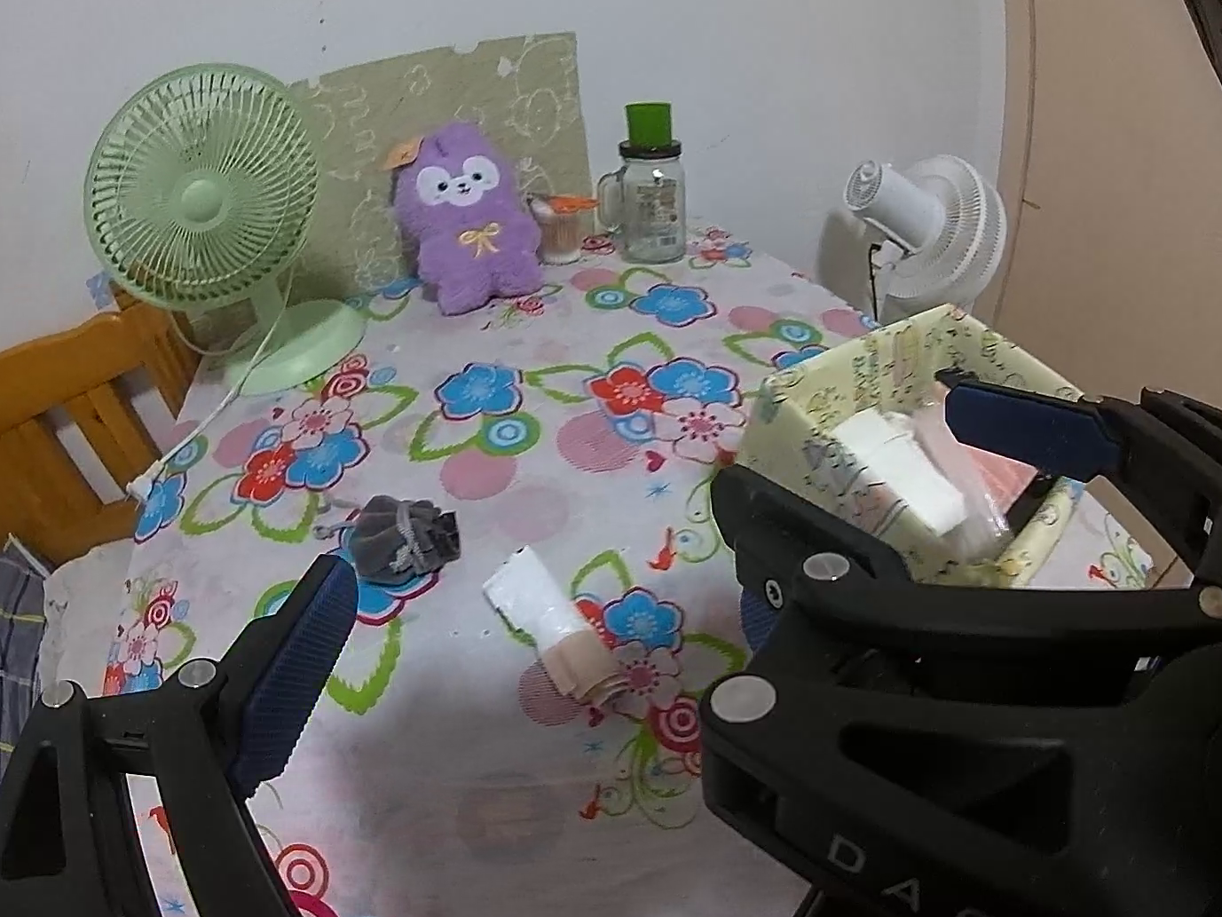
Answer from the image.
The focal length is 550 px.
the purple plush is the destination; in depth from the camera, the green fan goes farther
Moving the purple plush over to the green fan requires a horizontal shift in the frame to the left.
